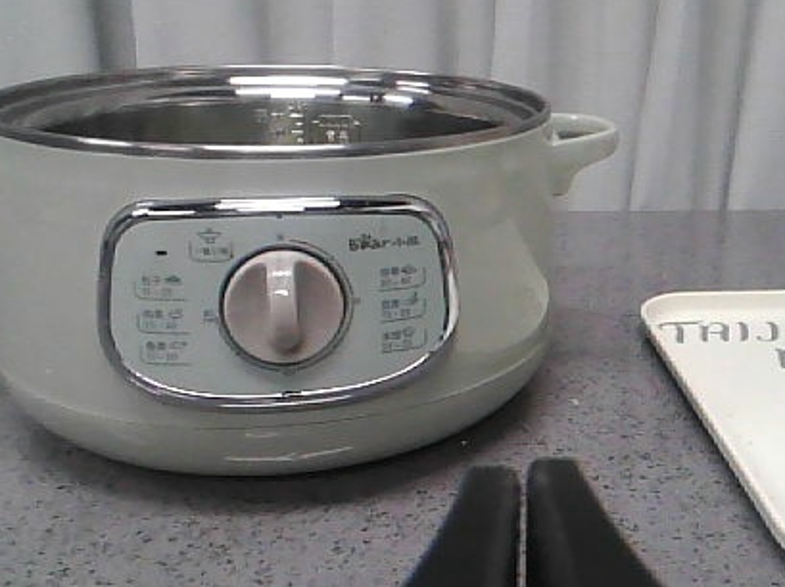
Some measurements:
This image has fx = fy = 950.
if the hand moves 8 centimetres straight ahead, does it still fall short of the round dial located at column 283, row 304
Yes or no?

yes

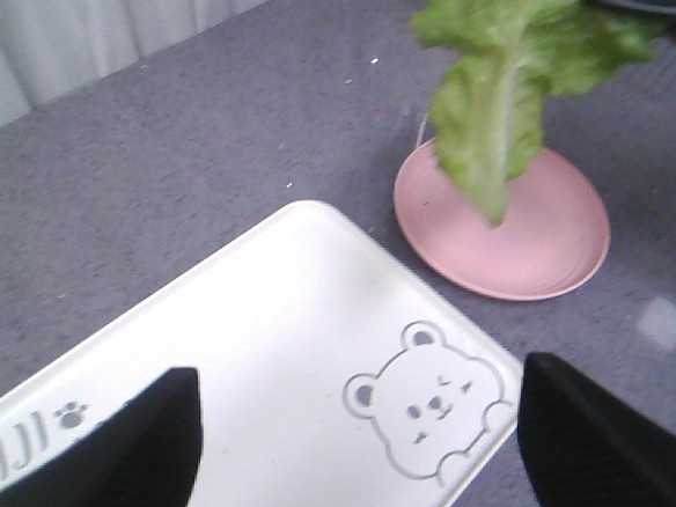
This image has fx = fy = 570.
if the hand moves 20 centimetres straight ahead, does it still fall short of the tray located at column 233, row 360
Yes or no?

yes

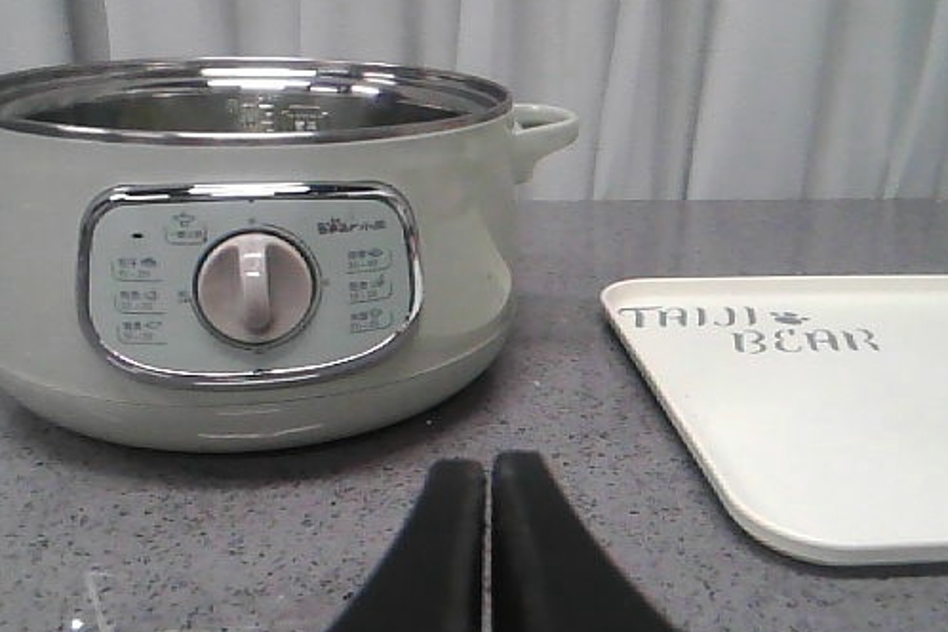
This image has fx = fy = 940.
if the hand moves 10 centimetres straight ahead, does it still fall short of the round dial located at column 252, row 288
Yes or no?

yes

